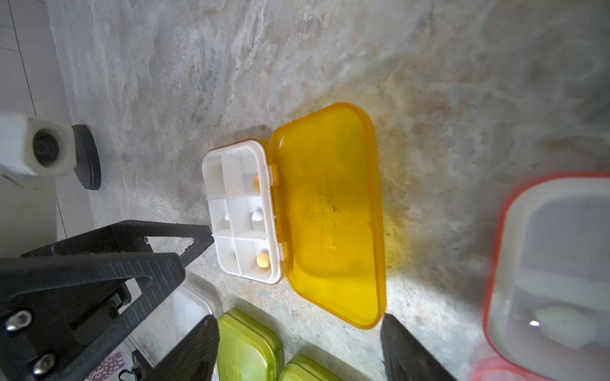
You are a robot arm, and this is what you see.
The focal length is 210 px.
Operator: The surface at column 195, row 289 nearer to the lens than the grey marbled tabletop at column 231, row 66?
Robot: No.
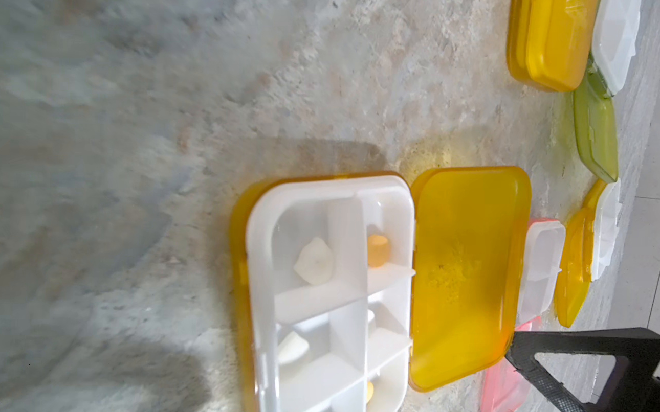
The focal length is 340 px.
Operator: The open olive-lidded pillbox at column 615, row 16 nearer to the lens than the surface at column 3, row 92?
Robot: No.
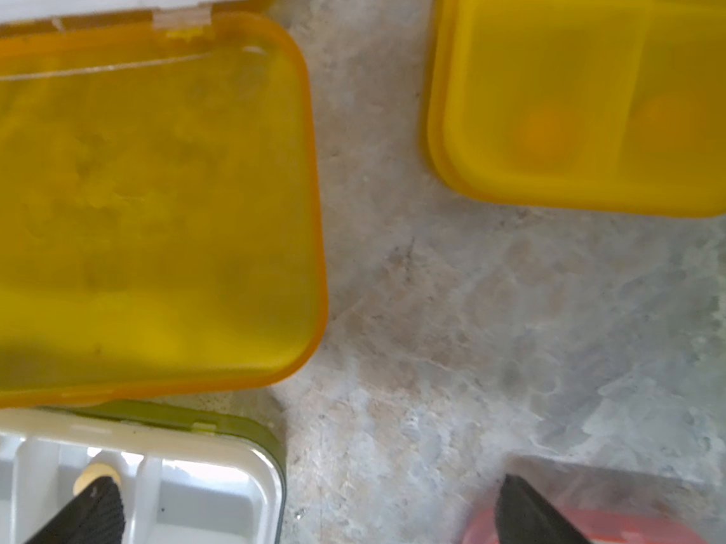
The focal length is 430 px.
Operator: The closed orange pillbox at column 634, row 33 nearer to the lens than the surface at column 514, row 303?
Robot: Yes.
